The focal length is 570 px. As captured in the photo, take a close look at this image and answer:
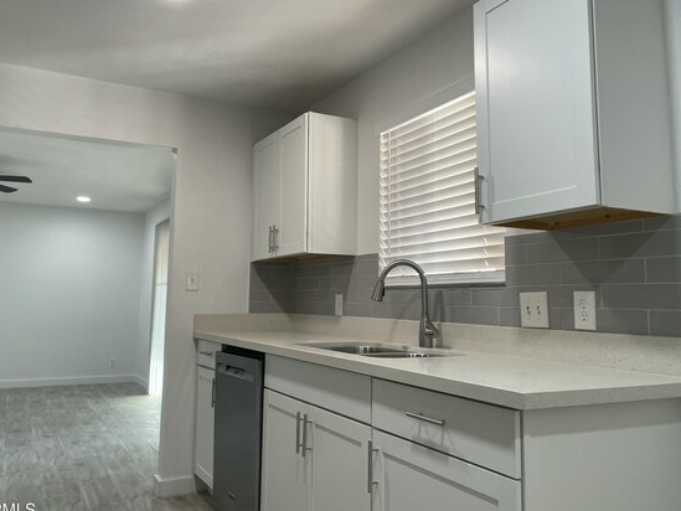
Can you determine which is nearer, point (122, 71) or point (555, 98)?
point (555, 98)

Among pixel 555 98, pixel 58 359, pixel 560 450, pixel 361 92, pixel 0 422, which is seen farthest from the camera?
pixel 58 359

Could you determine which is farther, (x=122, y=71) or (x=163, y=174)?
(x=163, y=174)

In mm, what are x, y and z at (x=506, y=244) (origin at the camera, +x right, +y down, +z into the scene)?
(625, -41, 2157)

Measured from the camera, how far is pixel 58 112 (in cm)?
313

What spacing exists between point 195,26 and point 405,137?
112 cm

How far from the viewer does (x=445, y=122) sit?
8.33ft

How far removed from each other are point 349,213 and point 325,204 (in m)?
0.15

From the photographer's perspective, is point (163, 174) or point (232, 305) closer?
point (232, 305)

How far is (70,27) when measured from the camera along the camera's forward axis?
2.61 m

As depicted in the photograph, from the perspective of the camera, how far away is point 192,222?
347 centimetres

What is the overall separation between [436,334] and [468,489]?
3.47ft

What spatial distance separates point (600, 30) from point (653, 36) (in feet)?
0.73

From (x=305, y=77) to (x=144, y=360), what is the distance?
535 cm

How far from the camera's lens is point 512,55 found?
69.9 inches

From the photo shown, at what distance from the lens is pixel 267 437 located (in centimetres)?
243

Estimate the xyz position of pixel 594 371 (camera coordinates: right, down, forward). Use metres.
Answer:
(0.72, 0.33, 1.64)

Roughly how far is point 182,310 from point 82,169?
113 inches

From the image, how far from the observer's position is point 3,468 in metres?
3.78

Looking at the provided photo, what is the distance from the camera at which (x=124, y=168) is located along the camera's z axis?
542 centimetres

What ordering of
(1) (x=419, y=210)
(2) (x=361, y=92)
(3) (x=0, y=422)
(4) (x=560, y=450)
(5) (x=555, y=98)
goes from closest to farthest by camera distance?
1. (4) (x=560, y=450)
2. (5) (x=555, y=98)
3. (1) (x=419, y=210)
4. (2) (x=361, y=92)
5. (3) (x=0, y=422)

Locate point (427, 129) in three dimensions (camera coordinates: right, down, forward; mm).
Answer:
(405, -589, 2656)

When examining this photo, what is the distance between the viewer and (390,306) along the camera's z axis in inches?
112
